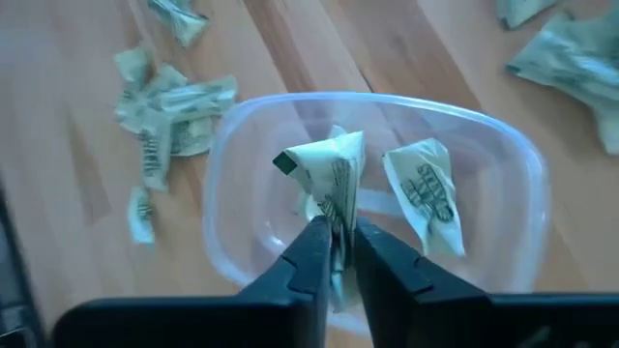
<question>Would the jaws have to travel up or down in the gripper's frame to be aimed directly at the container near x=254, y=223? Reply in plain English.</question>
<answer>In the gripper's own frame, pointing straight at the container near x=254, y=223 requires the gripper to move down.</answer>
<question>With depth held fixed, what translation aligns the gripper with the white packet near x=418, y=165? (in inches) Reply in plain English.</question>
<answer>The sideways and vertical offset from the gripper's axis to the white packet near x=418, y=165 is 1.7 inches right and 0.1 inches up.</answer>
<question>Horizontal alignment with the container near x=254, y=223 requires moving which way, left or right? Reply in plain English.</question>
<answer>Measured against the claw, the container near x=254, y=223 lies left.</answer>
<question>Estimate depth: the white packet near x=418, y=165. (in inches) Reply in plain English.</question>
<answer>From where the picture was taken, the white packet near x=418, y=165 is about 6.4 inches away.</answer>
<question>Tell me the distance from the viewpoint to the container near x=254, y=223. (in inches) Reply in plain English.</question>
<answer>Along the camera's viewing axis, the container near x=254, y=223 is 8.1 inches out.</answer>
